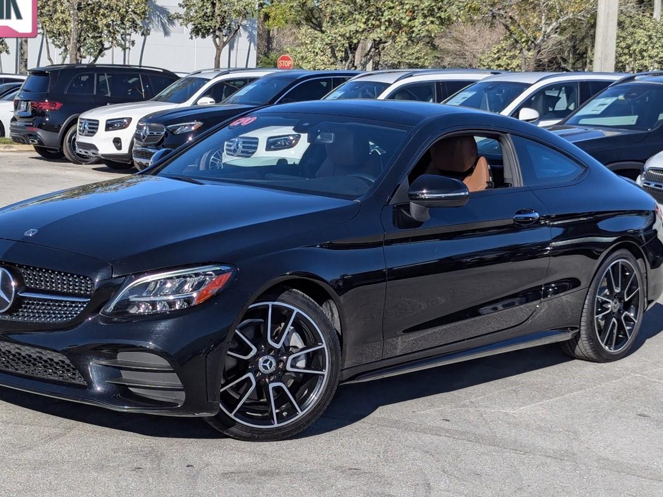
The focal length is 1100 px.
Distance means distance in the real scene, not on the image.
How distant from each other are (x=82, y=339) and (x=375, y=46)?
32.9 m

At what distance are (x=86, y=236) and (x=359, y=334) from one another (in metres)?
1.40

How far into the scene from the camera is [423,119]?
20.5ft

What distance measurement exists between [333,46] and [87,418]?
3214 centimetres

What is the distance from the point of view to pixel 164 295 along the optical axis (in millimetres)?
4794

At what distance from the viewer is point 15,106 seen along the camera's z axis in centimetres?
2094

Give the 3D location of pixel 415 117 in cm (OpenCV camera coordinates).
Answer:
(48, -75, 628)

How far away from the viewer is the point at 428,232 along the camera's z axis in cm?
575

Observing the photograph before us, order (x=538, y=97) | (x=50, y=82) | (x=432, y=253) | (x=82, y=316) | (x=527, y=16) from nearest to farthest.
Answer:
(x=82, y=316)
(x=432, y=253)
(x=538, y=97)
(x=50, y=82)
(x=527, y=16)

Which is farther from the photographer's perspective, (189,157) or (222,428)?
(189,157)

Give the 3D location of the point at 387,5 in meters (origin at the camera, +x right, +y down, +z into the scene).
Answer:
(1.80, -7.80, 35.50)

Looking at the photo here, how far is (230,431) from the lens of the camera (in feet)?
16.5

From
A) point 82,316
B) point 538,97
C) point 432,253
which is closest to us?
point 82,316

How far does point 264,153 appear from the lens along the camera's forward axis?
640 cm

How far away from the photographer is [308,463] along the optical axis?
488 cm

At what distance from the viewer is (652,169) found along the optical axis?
34.5 feet

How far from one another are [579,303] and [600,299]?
26 cm

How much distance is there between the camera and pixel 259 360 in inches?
198

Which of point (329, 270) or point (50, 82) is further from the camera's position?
point (50, 82)

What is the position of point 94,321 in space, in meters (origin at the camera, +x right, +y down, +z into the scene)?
(-1.03, 0.32, 4.76)

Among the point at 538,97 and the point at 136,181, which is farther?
the point at 538,97

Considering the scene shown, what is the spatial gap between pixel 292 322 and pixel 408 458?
819 millimetres

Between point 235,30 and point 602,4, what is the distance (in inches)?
1110
